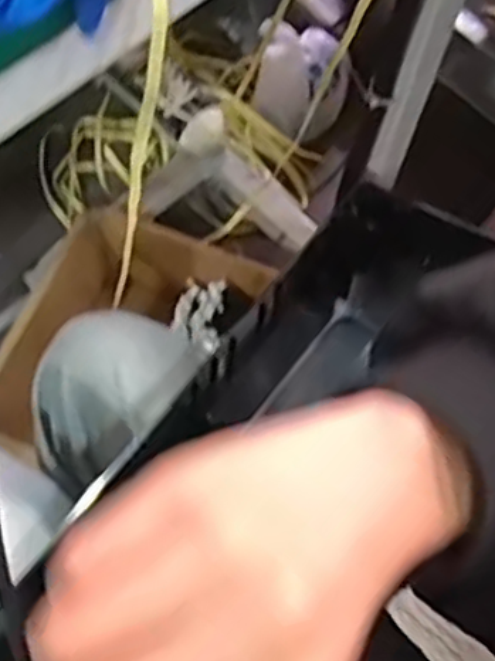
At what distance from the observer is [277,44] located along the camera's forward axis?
1.211 meters

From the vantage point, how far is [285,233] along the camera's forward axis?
1.156m

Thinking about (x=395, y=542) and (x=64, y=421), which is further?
(x=64, y=421)

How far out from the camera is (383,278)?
1.877 ft

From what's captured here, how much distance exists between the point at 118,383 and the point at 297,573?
363 millimetres

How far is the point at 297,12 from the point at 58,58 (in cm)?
106.2

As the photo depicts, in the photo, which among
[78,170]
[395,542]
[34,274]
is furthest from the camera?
[78,170]

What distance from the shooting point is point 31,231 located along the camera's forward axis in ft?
3.924

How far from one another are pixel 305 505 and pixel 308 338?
1.185 feet

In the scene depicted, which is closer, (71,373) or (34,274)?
(71,373)

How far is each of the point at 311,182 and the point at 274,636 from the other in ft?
3.618

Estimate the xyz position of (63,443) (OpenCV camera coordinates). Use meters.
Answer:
(-0.129, 0.079, 0.583)

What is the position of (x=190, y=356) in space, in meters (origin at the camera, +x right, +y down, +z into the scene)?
(-0.039, 0.018, 0.570)

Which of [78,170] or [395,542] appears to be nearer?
[395,542]

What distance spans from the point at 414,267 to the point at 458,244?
0.031m

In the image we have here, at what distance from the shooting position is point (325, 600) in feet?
0.676

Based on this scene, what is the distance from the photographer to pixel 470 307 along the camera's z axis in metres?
0.290

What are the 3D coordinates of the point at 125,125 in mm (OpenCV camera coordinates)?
(-187, -312, 1295)

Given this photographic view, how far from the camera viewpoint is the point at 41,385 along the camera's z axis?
599 mm

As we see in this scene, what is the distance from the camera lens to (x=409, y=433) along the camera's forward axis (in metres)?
0.253

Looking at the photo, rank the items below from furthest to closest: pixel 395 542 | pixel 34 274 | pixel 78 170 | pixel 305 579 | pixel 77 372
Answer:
pixel 78 170 → pixel 34 274 → pixel 77 372 → pixel 395 542 → pixel 305 579

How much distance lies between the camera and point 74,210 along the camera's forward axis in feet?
4.035

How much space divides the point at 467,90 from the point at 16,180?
25.35 inches
